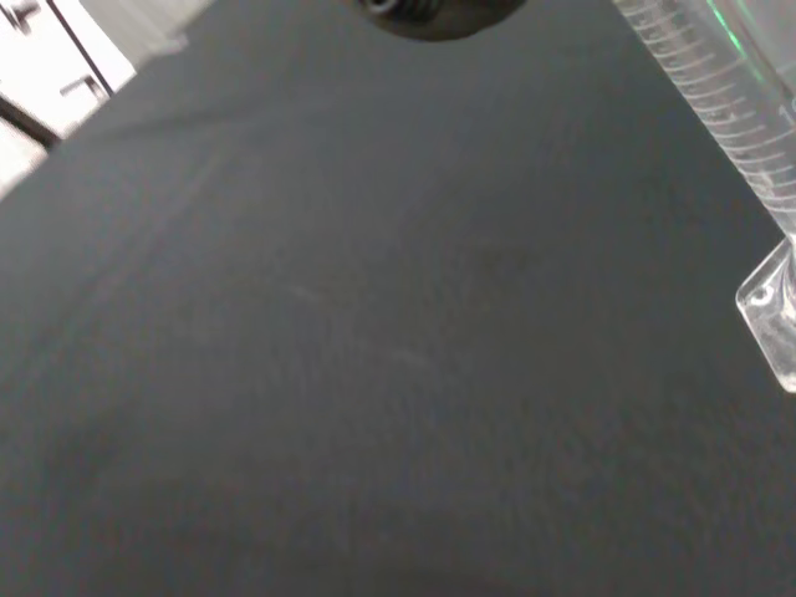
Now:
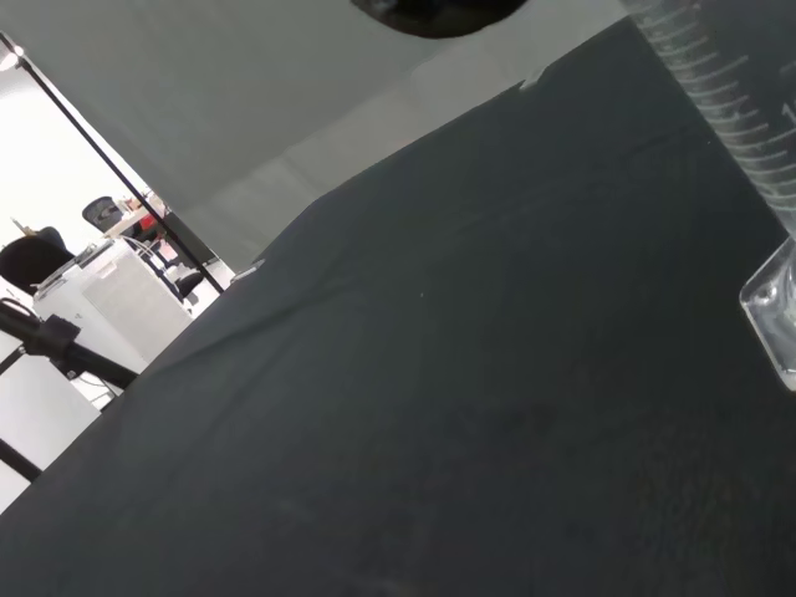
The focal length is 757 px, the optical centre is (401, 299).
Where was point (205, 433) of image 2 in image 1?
[185, 218]
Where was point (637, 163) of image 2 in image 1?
[594, 61]
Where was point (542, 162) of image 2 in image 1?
[505, 29]
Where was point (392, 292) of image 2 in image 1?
[364, 124]
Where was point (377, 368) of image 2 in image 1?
[362, 194]
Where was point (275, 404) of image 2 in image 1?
[259, 205]
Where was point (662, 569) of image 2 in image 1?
[604, 366]
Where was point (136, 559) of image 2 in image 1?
[147, 315]
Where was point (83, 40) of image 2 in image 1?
out of view
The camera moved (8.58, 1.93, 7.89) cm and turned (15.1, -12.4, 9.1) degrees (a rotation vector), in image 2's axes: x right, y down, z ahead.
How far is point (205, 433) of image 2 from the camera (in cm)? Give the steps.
Same point in image 1: (185, 218)
Lens distortion: small
Without the rotation = (185, 218) rotated by (-15.1, 12.4, -9.1) degrees = (359, 440)
Shift in x = 359 - 205 = 154 px
Pixels from centre = 359 - 401 = -42 px
Depth = (focal length * move right - pixels from centre * move ahead) / shift = (757 * 8.58 - (-42) * 7.89) / 154 = (6495.06 - (-331.38)) / 154 = 6826.44 / 154 = 44.3 cm
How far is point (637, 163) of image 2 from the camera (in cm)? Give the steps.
Same point in image 1: (594, 61)
Lens distortion: small
Without the rotation = (594, 61) rotated by (-15.1, 12.4, -9.1) degrees = (739, 217)
Shift in x = 739 - 637 = 102 px
Pixels from centre = 739 - 401 = 338 px
Depth = (focal length * move right - pixels from centre * move ahead) / shift = (757 * 8.58 - 338 * 7.89) / 102 = (6495.06 - 2666.82) / 102 = 3828.24 / 102 = 37.5 cm
